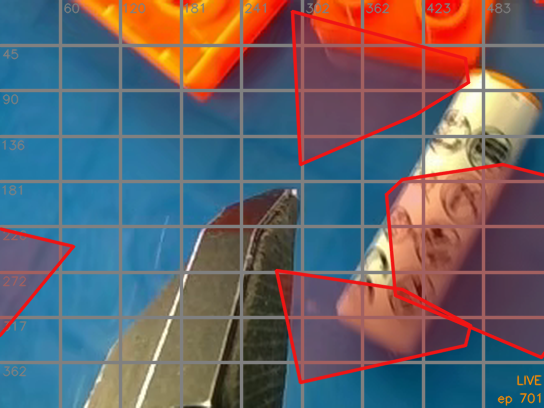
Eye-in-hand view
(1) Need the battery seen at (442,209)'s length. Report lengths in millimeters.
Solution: 53 millimeters.
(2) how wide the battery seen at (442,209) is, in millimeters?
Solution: 16 millimeters.
